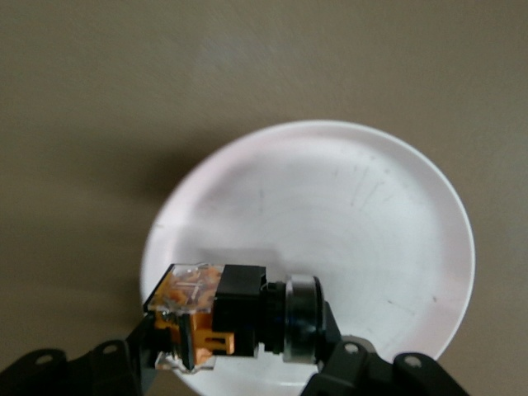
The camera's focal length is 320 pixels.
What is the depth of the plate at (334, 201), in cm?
17.6
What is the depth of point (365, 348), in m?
0.112
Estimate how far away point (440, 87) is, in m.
0.172
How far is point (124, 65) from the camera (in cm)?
15.9
